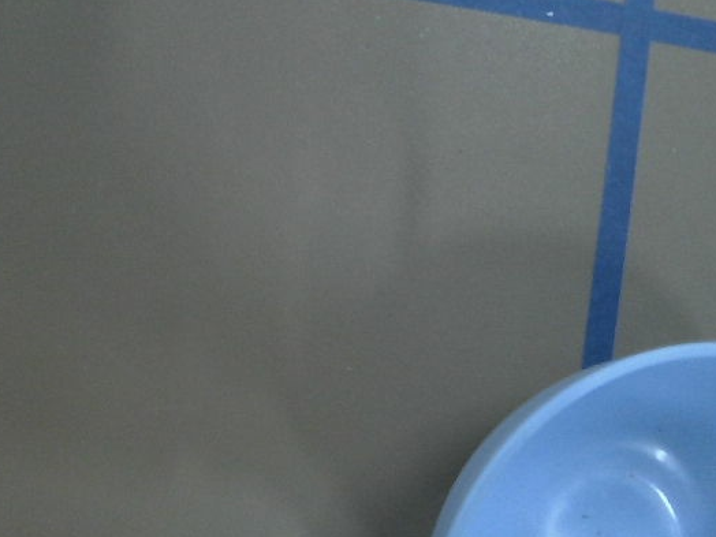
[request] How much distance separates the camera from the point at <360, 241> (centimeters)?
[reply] roughly 18.9 centimeters
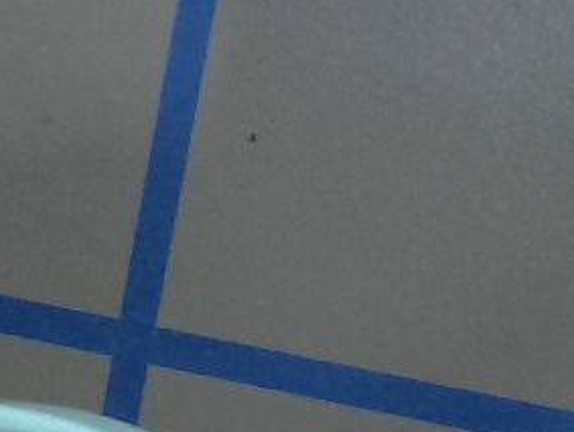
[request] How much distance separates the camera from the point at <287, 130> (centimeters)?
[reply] roughly 24.1 centimeters
